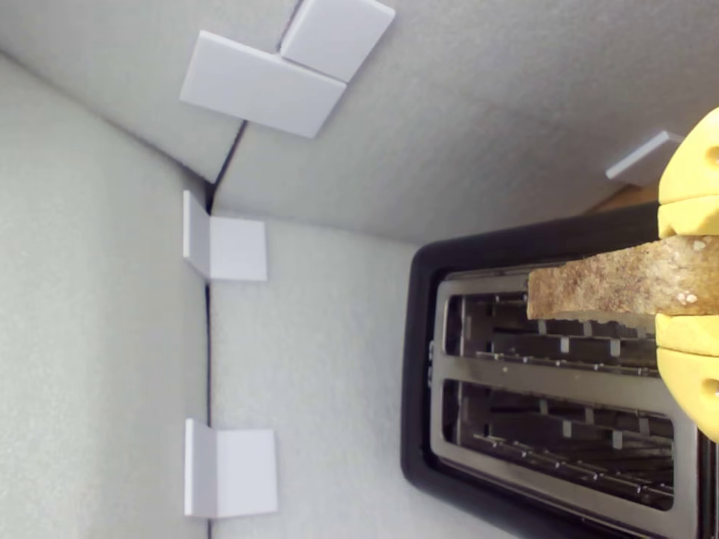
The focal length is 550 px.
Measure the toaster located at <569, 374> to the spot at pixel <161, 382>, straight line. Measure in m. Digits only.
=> 0.322
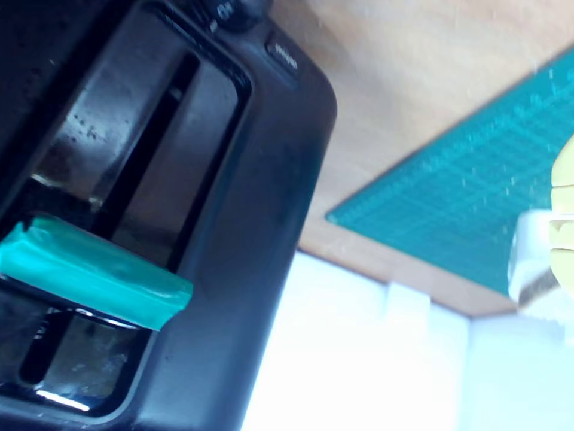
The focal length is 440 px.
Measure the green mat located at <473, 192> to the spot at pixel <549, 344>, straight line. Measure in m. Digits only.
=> 0.318
